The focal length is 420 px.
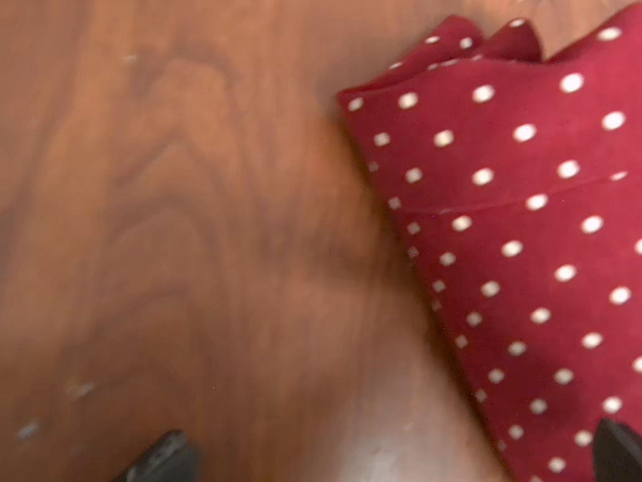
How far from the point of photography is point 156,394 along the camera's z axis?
0.11 m

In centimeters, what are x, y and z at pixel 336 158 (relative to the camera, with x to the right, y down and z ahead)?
(0.5, -2.3, 12.3)

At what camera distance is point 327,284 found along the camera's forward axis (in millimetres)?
120

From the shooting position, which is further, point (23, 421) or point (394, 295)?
point (394, 295)

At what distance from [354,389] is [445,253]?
0.143 ft

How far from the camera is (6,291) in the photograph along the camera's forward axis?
9.9 cm

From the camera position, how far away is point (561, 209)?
0.09m

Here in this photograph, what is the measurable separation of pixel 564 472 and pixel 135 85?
0.15 metres

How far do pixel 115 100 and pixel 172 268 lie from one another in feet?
0.13

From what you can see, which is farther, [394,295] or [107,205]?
[394,295]

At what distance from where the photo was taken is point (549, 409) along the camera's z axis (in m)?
0.11

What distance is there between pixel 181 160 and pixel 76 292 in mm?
34

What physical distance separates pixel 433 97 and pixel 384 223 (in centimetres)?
4.1

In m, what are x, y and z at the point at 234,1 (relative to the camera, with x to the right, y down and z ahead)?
(-0.023, -0.062, 0.117)

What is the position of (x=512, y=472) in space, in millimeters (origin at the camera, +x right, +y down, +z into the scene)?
(64, 72, 137)

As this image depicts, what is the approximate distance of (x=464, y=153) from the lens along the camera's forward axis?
0.321 ft

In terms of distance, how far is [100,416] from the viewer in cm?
10.3

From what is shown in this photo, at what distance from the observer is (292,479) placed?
115mm

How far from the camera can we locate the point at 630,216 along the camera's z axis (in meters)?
0.09

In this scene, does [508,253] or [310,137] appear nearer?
[508,253]

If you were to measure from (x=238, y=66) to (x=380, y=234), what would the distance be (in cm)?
5.9
